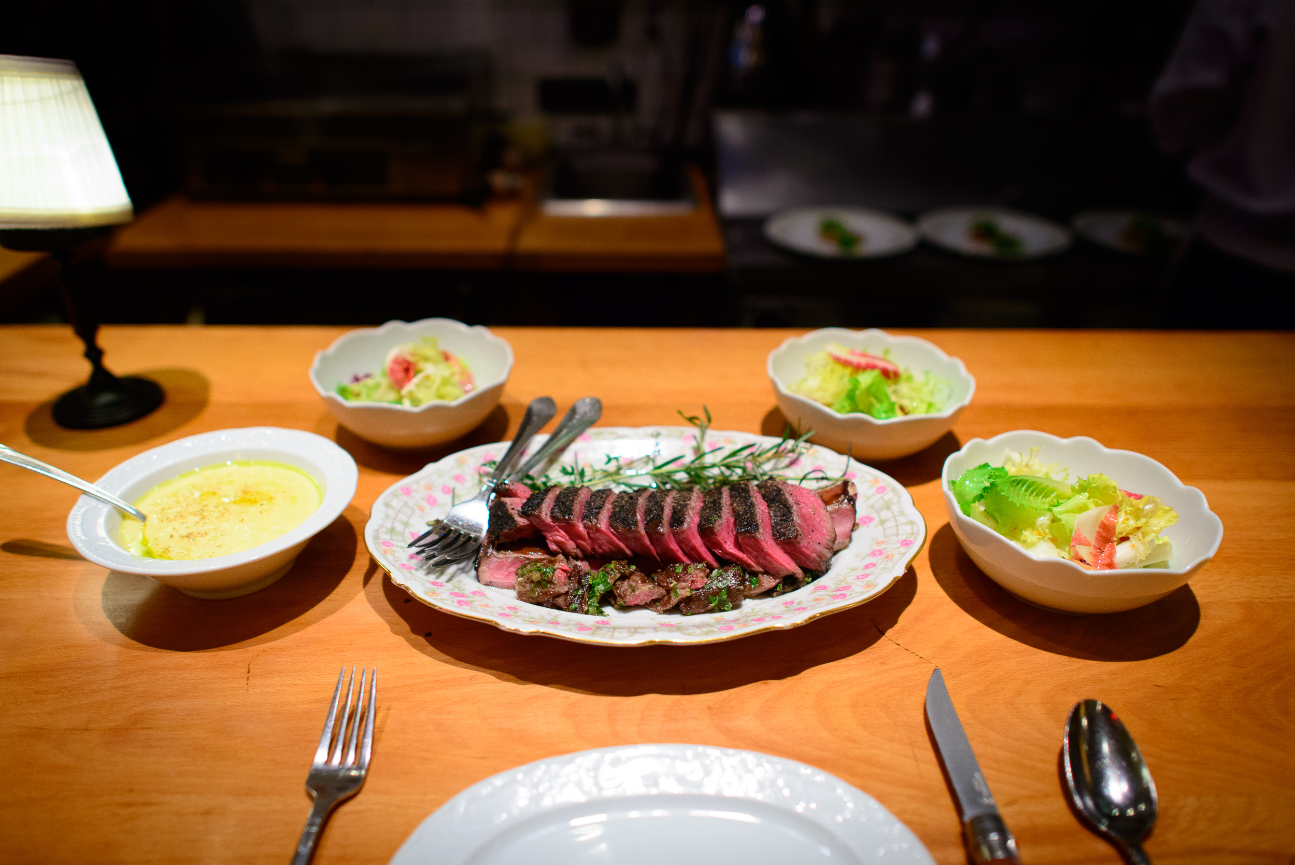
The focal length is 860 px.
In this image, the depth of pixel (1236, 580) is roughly 57.6 cm.
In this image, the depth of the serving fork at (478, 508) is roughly 58.1 cm.
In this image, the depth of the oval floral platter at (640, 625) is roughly 51.3 cm.
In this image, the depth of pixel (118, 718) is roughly 48.0 cm.
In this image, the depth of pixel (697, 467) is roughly 62.7 cm.
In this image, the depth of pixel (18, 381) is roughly 78.8 cm.
